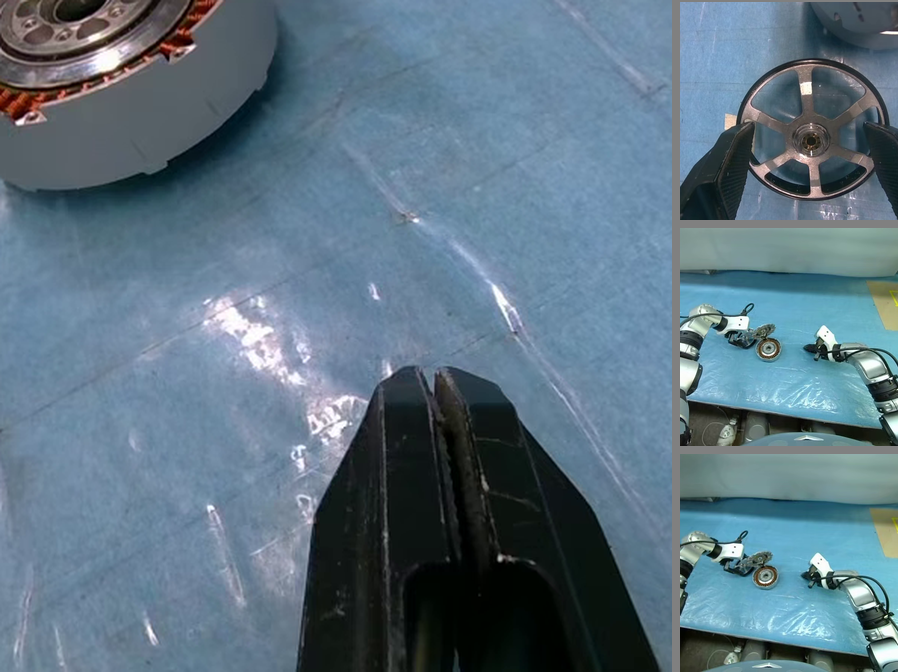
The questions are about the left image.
Does the spot at pixel 460,38 lie beyond 15 inches of the camera? (Y/N)
Answer: N.
Does the housing seen at 80,41 lie beyond 10 inches of the camera? (Y/N)
Answer: N.
Does the spot at pixel 401,141 lie beyond 10 inches of the camera? (Y/N)
Answer: N.
